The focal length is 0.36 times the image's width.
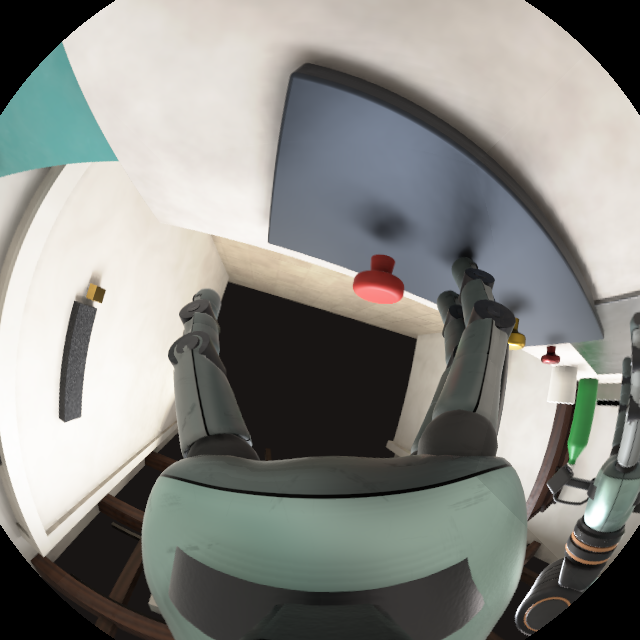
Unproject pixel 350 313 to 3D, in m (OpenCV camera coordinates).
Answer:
(0.537, -0.114, 4.005)

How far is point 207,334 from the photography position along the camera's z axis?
8.7 centimetres

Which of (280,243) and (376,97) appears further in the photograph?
(280,243)

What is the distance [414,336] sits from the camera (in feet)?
14.766

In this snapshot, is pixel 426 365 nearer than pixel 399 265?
No

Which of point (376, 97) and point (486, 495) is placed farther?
point (376, 97)

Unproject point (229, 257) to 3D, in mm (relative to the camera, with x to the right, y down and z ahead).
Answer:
(-1154, -797, 2690)

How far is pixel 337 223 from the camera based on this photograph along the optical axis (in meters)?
0.120

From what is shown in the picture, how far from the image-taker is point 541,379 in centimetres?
169.2

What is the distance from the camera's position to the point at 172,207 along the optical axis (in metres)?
0.153

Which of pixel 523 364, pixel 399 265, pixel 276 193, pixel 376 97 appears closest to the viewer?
pixel 376 97

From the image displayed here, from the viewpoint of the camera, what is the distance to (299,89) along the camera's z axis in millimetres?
46

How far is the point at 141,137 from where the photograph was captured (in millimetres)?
74

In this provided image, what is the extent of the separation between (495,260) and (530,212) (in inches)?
1.75

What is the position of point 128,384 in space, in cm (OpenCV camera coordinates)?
(-136.1, 45.8, 118.0)

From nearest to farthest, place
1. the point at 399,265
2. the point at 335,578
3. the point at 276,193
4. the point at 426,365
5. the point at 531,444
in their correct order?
the point at 335,578
the point at 276,193
the point at 399,265
the point at 531,444
the point at 426,365

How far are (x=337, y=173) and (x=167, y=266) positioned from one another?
72.00 inches

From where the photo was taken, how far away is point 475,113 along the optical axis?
0.142ft

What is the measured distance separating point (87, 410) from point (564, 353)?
71.87 inches

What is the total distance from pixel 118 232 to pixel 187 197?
116.3 centimetres

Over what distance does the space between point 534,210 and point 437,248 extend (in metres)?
0.061

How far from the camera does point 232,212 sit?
153 mm

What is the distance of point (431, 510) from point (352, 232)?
12.9cm
